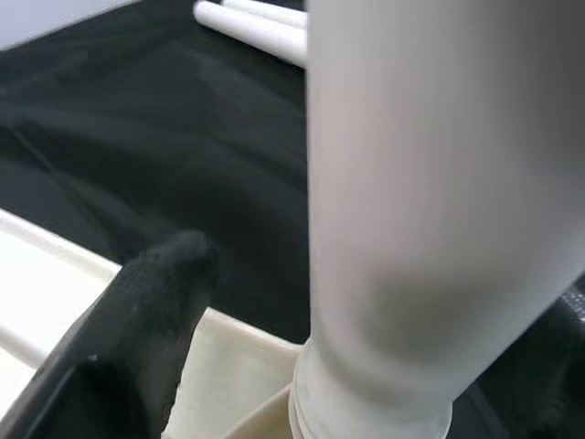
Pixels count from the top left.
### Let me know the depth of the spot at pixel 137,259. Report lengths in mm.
74 mm

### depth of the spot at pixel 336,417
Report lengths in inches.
2.9 in

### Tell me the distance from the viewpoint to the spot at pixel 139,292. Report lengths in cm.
6.4 cm

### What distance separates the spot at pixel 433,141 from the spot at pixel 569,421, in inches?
2.0 in

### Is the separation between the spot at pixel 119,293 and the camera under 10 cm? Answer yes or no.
yes

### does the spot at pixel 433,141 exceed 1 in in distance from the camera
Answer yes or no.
yes

